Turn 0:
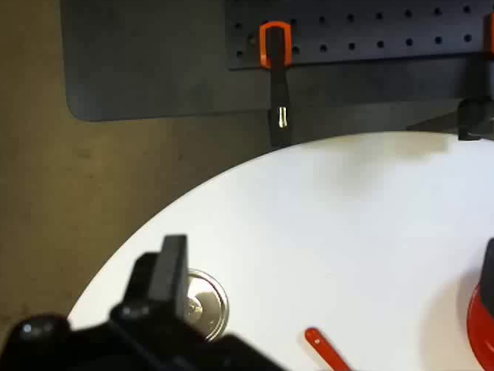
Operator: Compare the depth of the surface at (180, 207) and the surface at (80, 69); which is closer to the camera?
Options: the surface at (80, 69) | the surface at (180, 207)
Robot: the surface at (80, 69)
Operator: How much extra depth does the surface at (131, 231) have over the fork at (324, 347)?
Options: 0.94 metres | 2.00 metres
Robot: 0.94 metres
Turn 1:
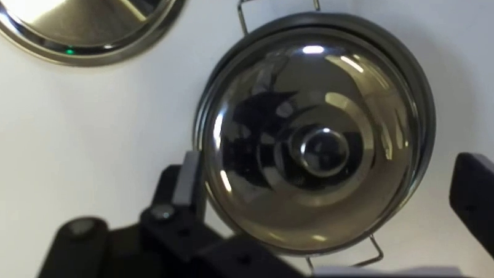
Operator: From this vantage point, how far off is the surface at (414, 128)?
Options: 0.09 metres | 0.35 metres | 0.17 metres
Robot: 0.17 metres
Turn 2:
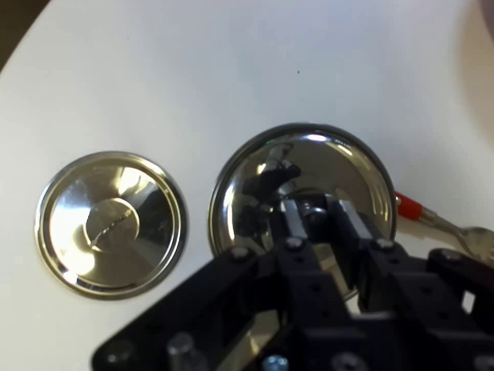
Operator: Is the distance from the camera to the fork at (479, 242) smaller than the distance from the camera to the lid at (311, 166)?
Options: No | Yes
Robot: No
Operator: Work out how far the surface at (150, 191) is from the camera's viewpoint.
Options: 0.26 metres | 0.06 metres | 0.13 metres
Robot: 0.26 metres
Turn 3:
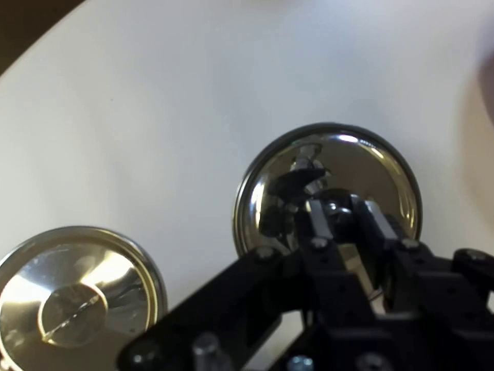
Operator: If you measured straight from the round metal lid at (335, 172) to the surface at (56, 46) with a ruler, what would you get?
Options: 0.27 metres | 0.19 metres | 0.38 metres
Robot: 0.19 metres
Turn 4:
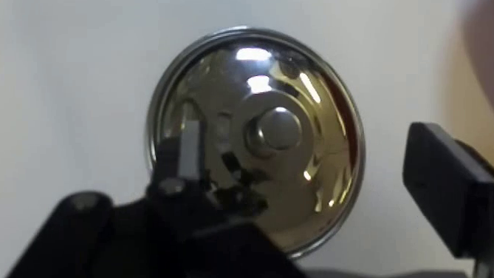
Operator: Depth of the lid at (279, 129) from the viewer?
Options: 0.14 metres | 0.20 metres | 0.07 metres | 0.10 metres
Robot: 0.20 metres
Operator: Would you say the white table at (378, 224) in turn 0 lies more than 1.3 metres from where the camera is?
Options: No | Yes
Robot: No
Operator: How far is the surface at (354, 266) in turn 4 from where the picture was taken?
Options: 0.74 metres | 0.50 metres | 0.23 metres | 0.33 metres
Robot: 0.23 metres
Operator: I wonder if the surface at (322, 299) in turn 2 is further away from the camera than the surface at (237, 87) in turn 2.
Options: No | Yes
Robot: No
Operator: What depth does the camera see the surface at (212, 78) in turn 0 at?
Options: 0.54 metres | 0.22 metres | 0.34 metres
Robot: 0.54 metres
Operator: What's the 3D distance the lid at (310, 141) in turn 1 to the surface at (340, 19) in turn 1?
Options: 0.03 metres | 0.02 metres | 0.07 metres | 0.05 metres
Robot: 0.05 metres
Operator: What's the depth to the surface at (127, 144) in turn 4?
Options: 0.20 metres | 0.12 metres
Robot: 0.20 metres
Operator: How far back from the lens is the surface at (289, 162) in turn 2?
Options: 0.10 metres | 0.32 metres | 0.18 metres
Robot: 0.18 metres
